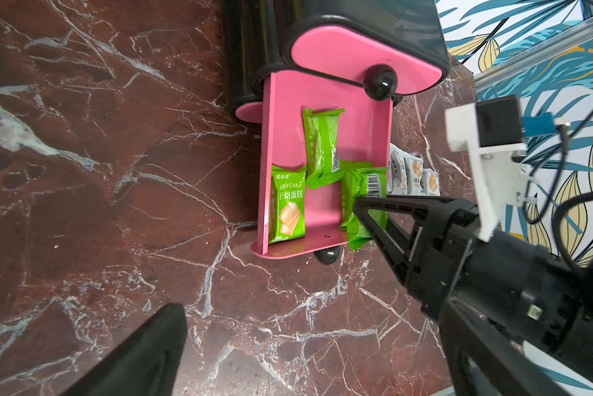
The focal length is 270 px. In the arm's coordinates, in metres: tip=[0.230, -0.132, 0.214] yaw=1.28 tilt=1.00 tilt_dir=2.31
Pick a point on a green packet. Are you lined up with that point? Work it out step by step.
Green packet: pixel (362, 186)
Spot straight below the gripper: (174, 281)
Error right in the picture: about 0.162 m
Error up in the picture: about 0.091 m
Picture right, in the arm's axes = (cos(yaw), sin(yaw)) = (cos(1.28), sin(1.28)) = (0.287, 0.958)
Picture up, in the arm's axes = (-sin(yaw), cos(yaw)) = (-0.958, 0.287)
Move = error right * picture right + error up * picture up = 0.162 * (0.287, 0.958) + 0.091 * (-0.958, 0.287) = (-0.041, 0.181) m
Goal = tip + move = (0.230, -0.132) + (-0.041, 0.181) = (0.189, 0.049) m
Length of the move = sqrt((-0.041)^2 + 0.181^2) = 0.186 m
Lined up (within 0.02 m)? 0.186 >= 0.02, so no
